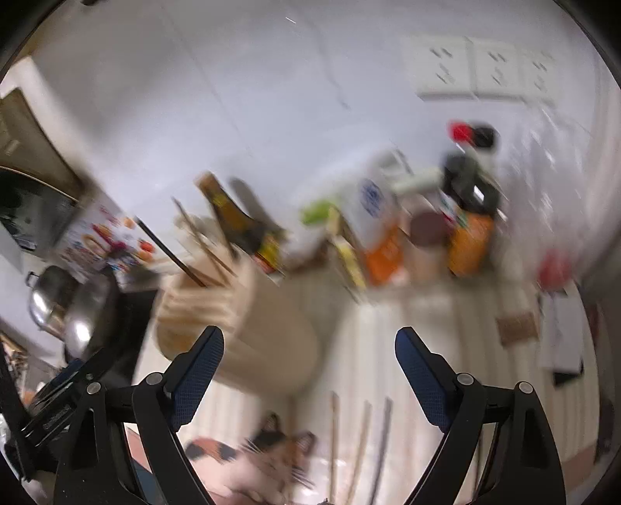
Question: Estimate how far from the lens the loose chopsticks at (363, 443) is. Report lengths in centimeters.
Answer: About 25.0 centimeters from the camera.

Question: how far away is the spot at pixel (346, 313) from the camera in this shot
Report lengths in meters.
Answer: 0.382 meters or so.

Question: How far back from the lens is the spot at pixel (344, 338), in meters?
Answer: Its depth is about 0.358 meters.

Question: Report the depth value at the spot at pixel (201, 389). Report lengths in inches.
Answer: Somewhere near 3.1 inches.

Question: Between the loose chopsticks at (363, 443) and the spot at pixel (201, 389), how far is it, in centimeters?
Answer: Close to 28.1 centimeters.

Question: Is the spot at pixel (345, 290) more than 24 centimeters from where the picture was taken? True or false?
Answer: True

